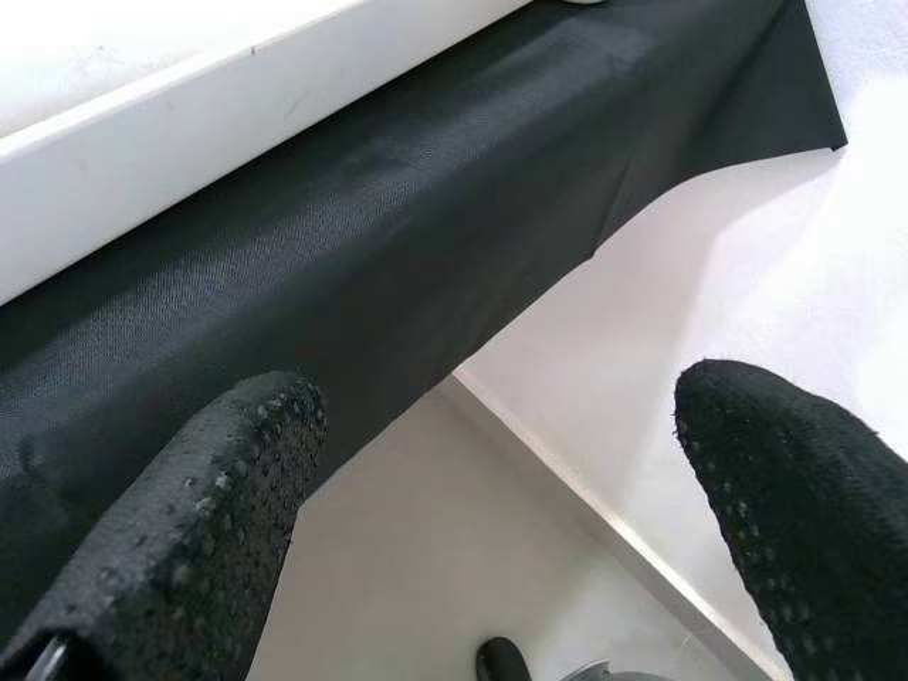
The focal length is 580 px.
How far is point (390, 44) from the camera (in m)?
0.196
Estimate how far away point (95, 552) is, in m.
0.056
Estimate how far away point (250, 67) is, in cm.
15.4
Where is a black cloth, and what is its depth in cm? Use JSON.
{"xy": [361, 256], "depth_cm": 17.6}
